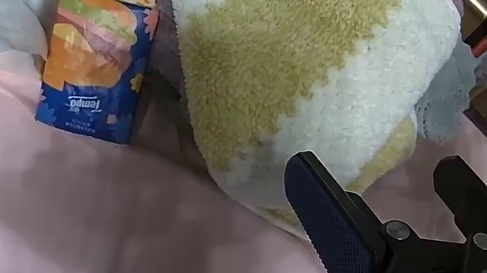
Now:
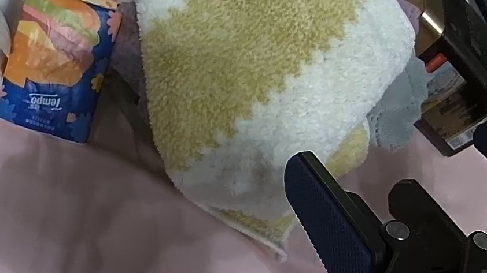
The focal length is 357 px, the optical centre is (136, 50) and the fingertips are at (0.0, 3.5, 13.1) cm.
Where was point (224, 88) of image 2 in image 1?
[266, 84]
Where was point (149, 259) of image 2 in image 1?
[193, 261]
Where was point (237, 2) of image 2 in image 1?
out of view
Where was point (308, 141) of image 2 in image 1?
[353, 137]
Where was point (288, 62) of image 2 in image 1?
[331, 54]
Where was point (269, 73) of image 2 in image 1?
[311, 66]
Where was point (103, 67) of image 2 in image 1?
[142, 66]
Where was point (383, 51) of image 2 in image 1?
[428, 37]
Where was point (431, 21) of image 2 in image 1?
[476, 2]
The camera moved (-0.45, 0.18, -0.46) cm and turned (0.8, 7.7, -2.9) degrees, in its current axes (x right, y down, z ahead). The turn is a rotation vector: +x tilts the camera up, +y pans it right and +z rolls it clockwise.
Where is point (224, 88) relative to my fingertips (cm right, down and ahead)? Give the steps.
Same point in image 1: (266, 84)
Lens distortion: too large to triangulate
Estimated depth: about 14.1 cm
Right of the camera = (x - centre x) * depth / focal length = (224 - 136) * 14.1 / 357 = 3.5 cm
Down from the camera = (y - centre y) * depth / focal length = (88 - 50) * 14.1 / 357 = 1.5 cm
Offset = (right, down, depth) - fingertips = (3.5, 1.5, 14.1) - (0.0, 3.5, 13.1) = (3.5, -2.0, 1.0) cm
Between the fingers? maybe
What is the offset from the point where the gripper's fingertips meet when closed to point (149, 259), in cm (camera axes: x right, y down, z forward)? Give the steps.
Same point in image 1: (193, 261)
Lens distortion: too large to triangulate
Estimated depth: about 15.9 cm
Right of the camera: about 0.7 cm
Down from the camera: about 10.6 cm
Offset = (right, down, depth) - fingertips = (0.7, 10.6, 15.9) - (0.0, 3.5, 13.1) = (0.7, 7.1, 2.8) cm
Between the fingers? no
